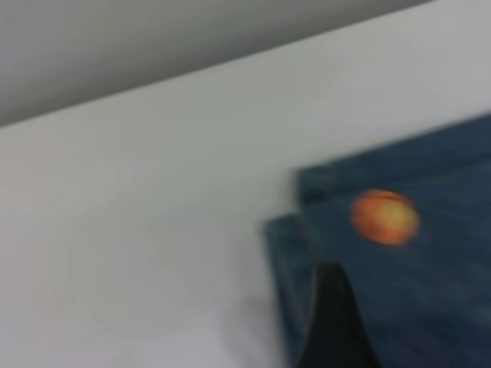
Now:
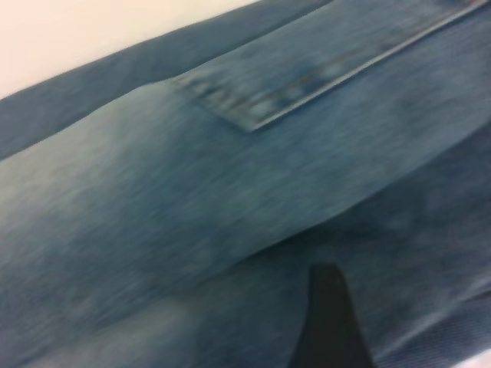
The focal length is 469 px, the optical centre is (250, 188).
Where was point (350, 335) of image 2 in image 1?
on the gripper
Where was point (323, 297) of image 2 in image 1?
on the gripper
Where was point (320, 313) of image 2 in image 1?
on the gripper
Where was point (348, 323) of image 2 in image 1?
on the gripper
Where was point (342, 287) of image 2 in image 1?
on the gripper
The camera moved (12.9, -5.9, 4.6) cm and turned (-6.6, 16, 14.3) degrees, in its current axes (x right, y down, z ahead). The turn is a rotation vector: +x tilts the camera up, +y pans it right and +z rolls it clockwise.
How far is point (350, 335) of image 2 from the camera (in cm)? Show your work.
Same point in image 1: it moves with the camera, so can't triangulate
Estimated depth ~ 9.1 cm
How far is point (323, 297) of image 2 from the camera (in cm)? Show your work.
Same point in image 1: it moves with the camera, so can't triangulate
Estimated depth ~ 10.5 cm
